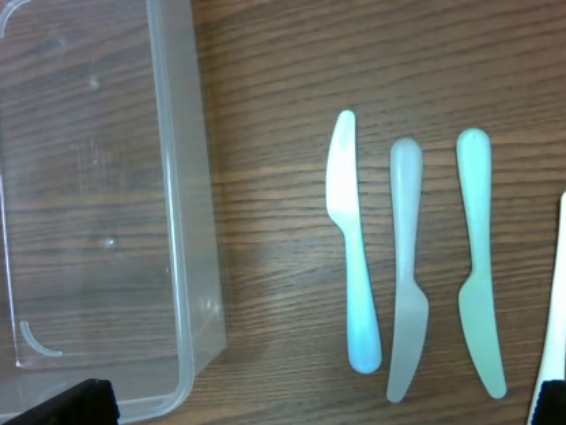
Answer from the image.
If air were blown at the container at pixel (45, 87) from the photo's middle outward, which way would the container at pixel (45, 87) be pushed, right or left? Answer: left
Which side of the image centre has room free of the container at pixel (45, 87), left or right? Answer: right
